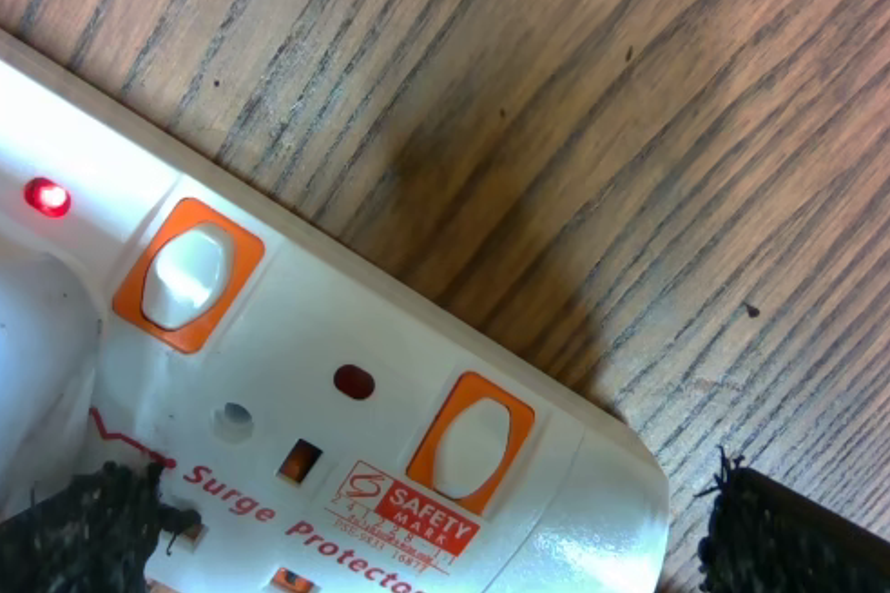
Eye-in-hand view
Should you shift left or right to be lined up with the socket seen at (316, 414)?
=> left
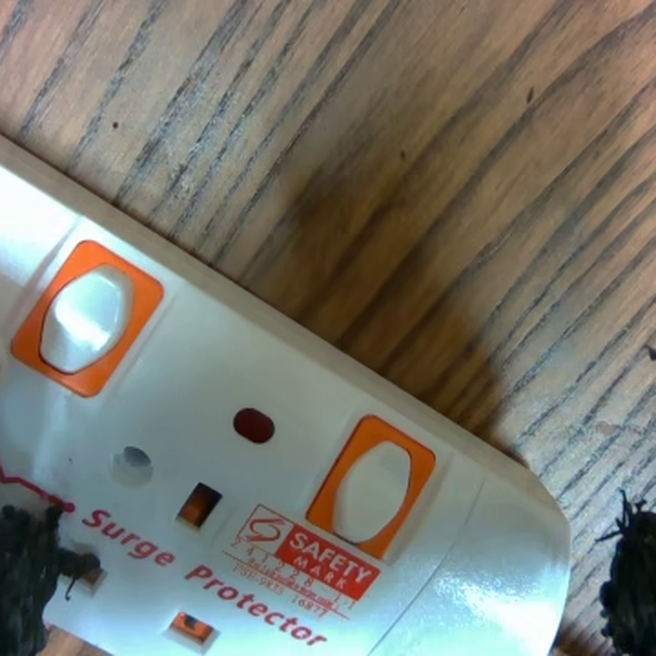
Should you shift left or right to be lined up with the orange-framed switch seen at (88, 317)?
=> left
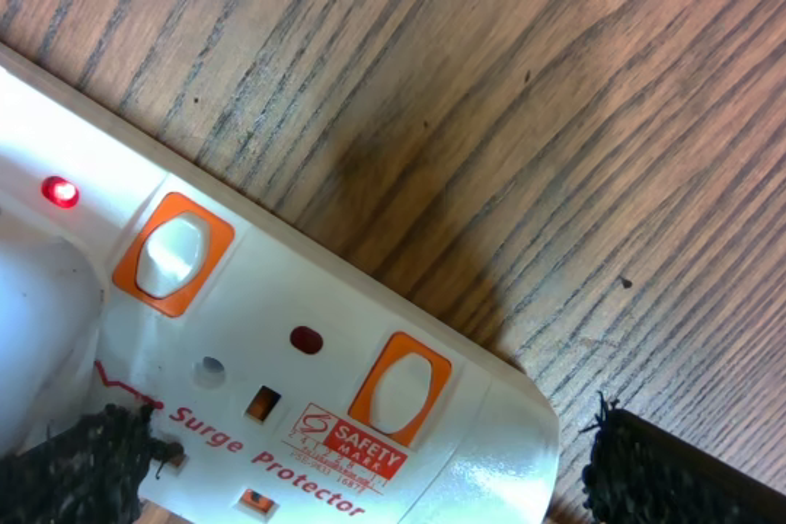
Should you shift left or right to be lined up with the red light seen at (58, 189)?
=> left
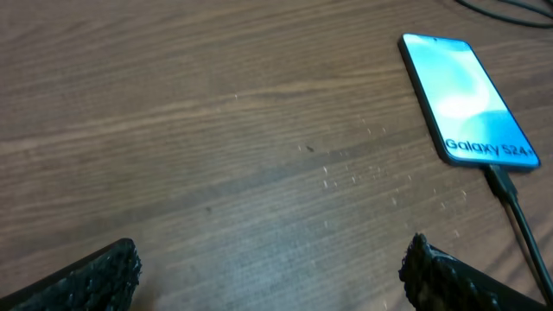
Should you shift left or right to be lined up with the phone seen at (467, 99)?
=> right
